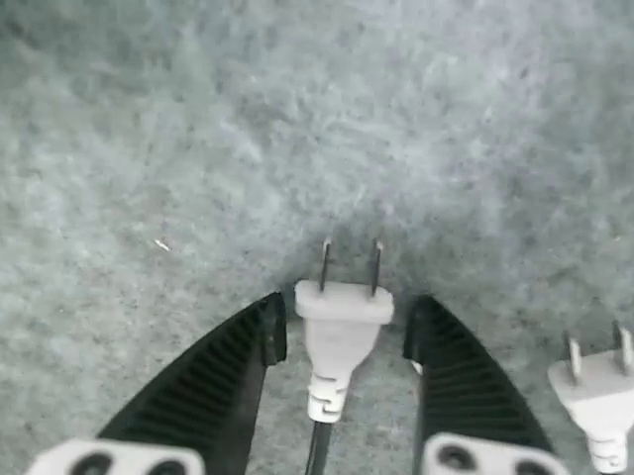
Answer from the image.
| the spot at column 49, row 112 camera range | 0.10 metres. |
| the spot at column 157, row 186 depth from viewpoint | 0.11 metres. |
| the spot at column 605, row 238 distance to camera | 0.11 metres. |
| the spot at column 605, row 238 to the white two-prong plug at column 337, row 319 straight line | 0.07 metres. |
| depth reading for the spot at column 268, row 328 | 0.11 metres. |
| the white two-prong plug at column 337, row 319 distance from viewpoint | 0.11 metres. |
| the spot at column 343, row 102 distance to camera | 0.10 metres. |
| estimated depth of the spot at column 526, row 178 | 0.11 metres. |
